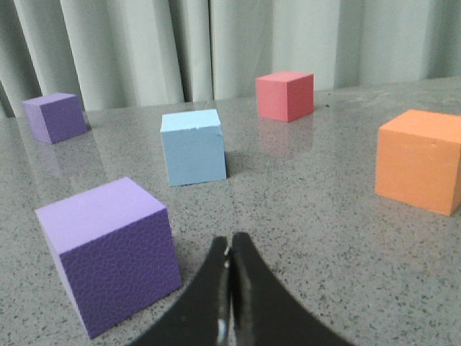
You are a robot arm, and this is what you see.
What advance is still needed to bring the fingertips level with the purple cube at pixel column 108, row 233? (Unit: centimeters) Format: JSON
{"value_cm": 6.6}
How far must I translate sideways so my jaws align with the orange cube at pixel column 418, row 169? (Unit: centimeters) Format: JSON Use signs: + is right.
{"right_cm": 14.3}
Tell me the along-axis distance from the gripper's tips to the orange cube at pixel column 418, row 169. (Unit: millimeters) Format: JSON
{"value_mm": 161}
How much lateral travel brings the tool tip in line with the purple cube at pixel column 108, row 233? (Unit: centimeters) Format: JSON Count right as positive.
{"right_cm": -6.7}
